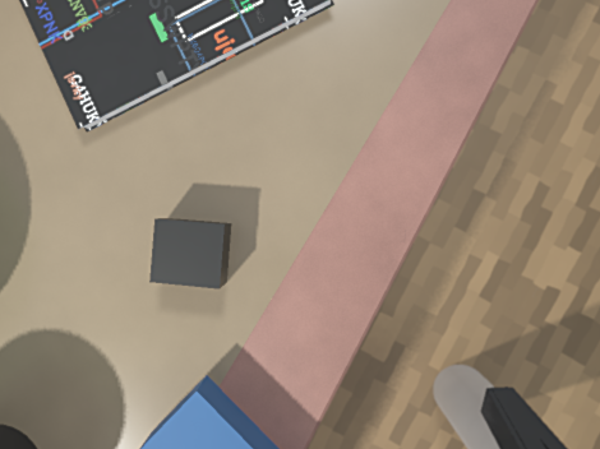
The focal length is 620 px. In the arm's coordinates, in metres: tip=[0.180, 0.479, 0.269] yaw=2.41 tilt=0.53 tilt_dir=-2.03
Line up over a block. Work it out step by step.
Block: at (190, 253)
Spot straight below the gripper: (277, 269)
Offset right in the image ≈ -0.046 m
Offset up in the image ≈ 0.012 m
Image right, in the arm's axes = (cos(yaw), sin(yaw)) = (cos(2.41), sin(2.41)) = (-0.744, 0.668)
Image up, in the arm's axes = (-sin(yaw), cos(yaw)) = (-0.668, -0.744)
Move = offset right × image right + offset up × image up = -0.046 × (-0.744, 0.668) + 0.012 × (-0.668, -0.744) = (0.026, -0.040) m
New position = tip + move = (0.180, 0.479) + (0.026, -0.040) = (0.206, 0.439) m
Length of the move = √(0.026² + (-0.040)²) = 0.048 m
Already lined up (within 0.02 m)? 0.048 ≥ 0.02, so no
